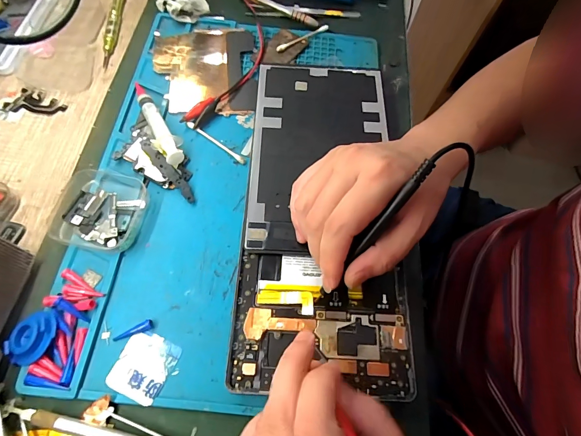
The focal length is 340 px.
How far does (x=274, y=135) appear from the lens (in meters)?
0.305

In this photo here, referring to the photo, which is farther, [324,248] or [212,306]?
[212,306]

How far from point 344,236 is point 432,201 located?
72mm

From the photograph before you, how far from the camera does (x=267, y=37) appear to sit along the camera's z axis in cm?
36.9

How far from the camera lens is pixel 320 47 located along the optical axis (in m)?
0.367

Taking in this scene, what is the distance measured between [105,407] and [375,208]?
0.213 m

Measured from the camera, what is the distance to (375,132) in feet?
1.017

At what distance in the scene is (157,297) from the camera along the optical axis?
0.249 metres

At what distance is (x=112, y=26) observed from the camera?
13.98 inches

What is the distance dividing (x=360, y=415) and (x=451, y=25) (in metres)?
1.215

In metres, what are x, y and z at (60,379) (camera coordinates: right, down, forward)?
(-0.151, 0.106, 0.221)

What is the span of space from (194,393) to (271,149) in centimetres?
19.9

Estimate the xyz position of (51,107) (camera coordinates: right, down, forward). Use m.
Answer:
(-0.227, -0.105, 0.320)

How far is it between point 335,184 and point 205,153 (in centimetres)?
14.0

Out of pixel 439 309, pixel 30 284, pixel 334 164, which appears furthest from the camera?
pixel 439 309

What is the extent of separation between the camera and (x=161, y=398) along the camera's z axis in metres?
0.222

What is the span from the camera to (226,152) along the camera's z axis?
0.997 ft

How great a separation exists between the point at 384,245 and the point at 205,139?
0.188 meters

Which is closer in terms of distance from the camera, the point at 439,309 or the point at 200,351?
the point at 200,351

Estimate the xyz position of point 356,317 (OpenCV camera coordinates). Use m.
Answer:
(0.048, 0.073, 0.246)

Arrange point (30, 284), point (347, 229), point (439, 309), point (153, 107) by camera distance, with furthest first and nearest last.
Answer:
1. point (439, 309)
2. point (153, 107)
3. point (30, 284)
4. point (347, 229)

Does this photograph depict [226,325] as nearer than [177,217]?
Yes

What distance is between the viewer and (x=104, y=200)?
0.272 meters
